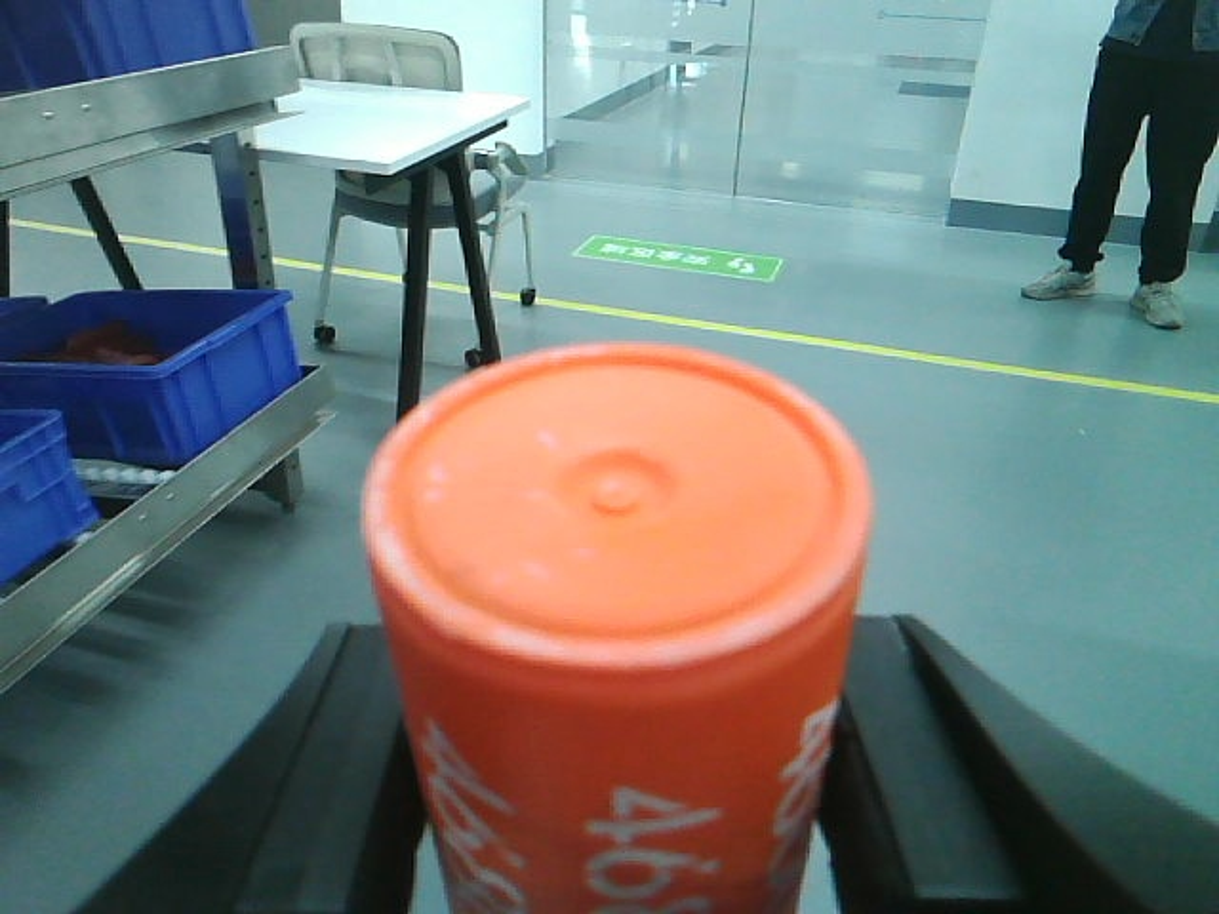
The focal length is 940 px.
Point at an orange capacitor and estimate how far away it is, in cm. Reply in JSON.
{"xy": [621, 629], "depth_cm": 7.1}
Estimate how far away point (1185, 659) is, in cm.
162.7
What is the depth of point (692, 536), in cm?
7.8
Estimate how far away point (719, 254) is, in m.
3.477
